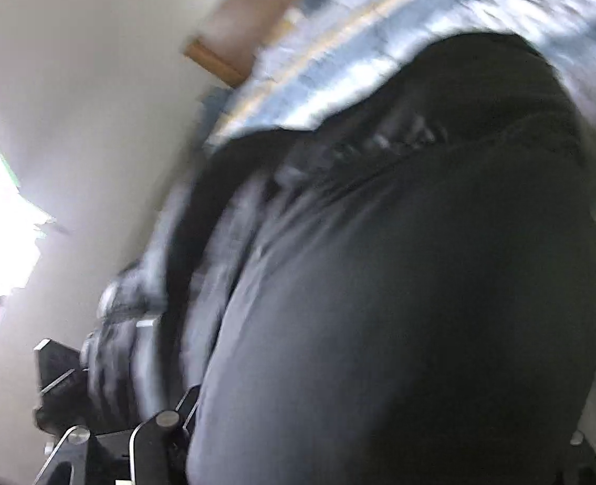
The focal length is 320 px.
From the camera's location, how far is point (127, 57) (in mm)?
1639

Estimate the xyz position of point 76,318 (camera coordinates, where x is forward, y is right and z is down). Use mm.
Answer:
(1218, -1043, 322)

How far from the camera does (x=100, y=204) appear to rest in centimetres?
146.2

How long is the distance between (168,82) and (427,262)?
2.227 meters

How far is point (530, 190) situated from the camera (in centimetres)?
6.7

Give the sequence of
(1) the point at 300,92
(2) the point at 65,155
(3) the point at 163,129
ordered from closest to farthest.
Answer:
(1) the point at 300,92
(2) the point at 65,155
(3) the point at 163,129

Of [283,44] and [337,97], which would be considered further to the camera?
[283,44]

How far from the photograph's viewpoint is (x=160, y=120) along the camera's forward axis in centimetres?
186.8

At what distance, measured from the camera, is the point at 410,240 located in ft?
0.234

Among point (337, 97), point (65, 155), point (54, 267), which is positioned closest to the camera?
point (337, 97)

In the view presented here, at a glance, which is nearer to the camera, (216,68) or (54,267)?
(54,267)

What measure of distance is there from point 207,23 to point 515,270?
1927mm

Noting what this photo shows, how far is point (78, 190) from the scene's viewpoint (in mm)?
1387

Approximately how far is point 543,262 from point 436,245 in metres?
0.026

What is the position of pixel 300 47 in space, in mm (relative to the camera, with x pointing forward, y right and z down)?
(1162, -5, -812)

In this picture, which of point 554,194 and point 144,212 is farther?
point 144,212

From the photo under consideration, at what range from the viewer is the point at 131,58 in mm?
1651

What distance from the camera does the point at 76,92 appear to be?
1458 millimetres

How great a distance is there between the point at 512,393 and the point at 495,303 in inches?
0.74

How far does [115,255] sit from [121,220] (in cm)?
19.2

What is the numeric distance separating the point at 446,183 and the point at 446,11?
2.036 ft

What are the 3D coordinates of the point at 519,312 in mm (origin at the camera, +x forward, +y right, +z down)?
(52, 44, 13)

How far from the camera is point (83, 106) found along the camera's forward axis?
1.481m
